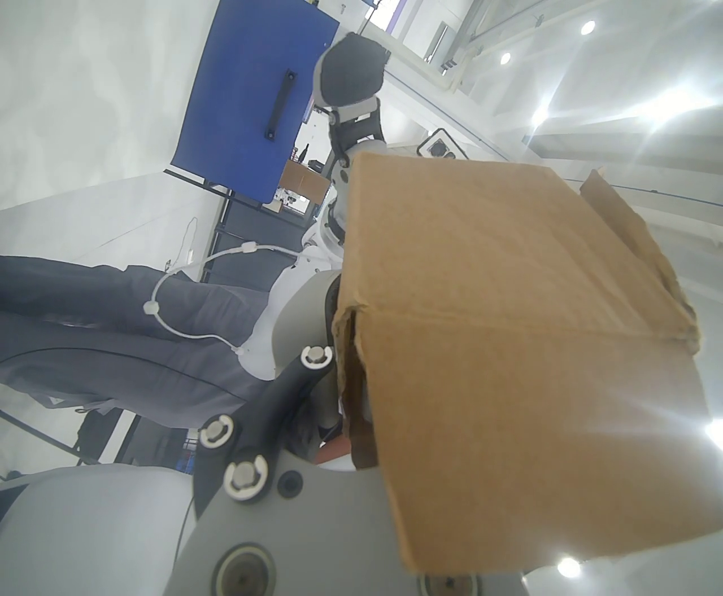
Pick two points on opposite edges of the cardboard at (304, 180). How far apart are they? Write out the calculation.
Actual size ≈ 8.3 cm
Edges: (298, 194), (310, 169)
Size in pixels = √((310 - 298)² + (194 - 169)²) = 28 px
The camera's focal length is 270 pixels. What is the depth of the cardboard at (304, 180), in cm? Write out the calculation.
Depth = focal length × actual size / size in pixels = 270 × 8.3 / 28 = 80.0 cm
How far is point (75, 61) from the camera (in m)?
0.20
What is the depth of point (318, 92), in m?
0.19
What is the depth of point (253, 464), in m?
0.06
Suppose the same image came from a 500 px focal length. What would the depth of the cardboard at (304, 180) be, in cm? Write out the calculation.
Depth = focal length × actual size / size in pixels = 500 × 8.3 / 28 = 148.2 cm
